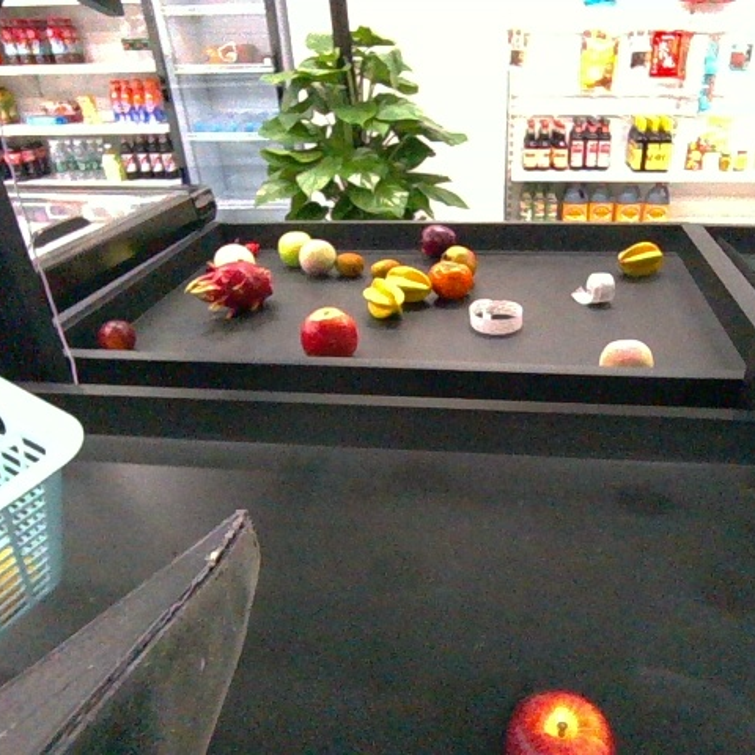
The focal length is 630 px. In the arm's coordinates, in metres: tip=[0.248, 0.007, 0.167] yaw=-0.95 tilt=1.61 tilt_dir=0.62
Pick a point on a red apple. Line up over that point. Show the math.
Red apple: at (559, 729)
Where the gripper would land: below the picture
Offset right in the picture ≈ 0.060 m
Offset up in the picture ≈ 0.197 m
Picture right, in the arm's axes = (cos(yaw), sin(yaw)) = (cos(-0.95), sin(-0.95)) = (0.582, -0.813)
Picture up, in the arm's axes = (-sin(yaw), cos(yaw)) = (0.813, 0.582)
Move = offset right × picture right + offset up × picture up = 0.060 × (0.582, -0.813) + 0.197 × (0.813, 0.582) = (0.195, 0.066) m
New position = tip + move = (0.248, 0.007) + (0.195, 0.066) = (0.443, 0.073) m
Length of the move = √(0.195² + 0.066²) = 0.206 m
Already lined up (within 0.02 m)? 0.206 ≥ 0.02, so no
